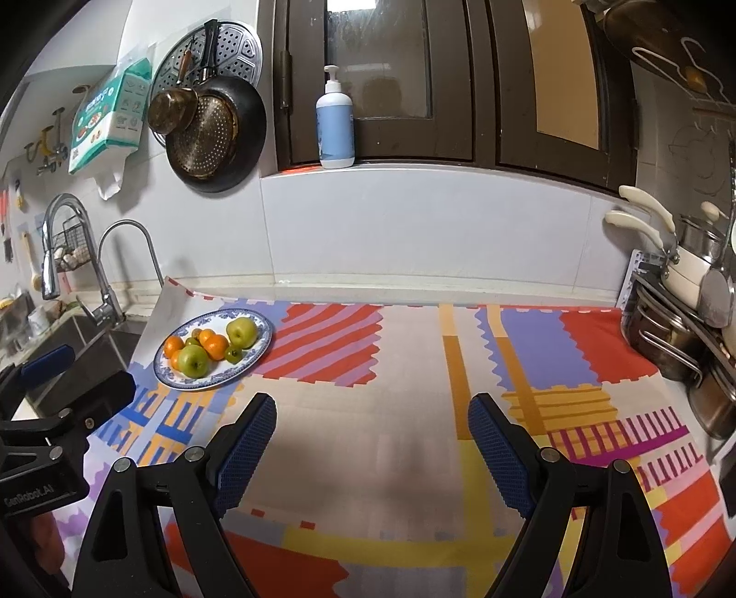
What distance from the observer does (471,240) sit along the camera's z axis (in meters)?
0.443

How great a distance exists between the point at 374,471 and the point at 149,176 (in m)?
0.690

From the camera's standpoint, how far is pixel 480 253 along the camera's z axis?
452mm

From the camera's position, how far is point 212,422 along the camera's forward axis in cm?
29.3

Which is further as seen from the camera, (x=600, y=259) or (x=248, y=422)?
(x=600, y=259)

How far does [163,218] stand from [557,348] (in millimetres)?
813

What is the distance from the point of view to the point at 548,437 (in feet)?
0.850

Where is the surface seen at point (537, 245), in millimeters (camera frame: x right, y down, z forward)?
(290, -125, 427)

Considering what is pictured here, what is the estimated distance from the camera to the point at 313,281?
0.518 meters

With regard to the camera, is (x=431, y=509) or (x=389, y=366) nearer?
(x=431, y=509)

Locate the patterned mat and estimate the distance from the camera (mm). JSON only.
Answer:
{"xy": [414, 368], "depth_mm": 377}

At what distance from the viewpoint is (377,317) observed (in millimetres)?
486

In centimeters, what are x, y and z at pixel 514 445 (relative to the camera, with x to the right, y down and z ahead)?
(4.4, 4.0, 7.3)

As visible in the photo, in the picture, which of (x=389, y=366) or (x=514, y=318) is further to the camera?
(x=514, y=318)

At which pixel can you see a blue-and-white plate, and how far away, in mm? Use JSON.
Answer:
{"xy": [258, 354], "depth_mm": 389}

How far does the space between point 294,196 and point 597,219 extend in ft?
1.797

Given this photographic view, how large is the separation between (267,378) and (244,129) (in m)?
0.387

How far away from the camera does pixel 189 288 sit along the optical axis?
0.540 m

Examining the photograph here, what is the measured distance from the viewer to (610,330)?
16.28 inches
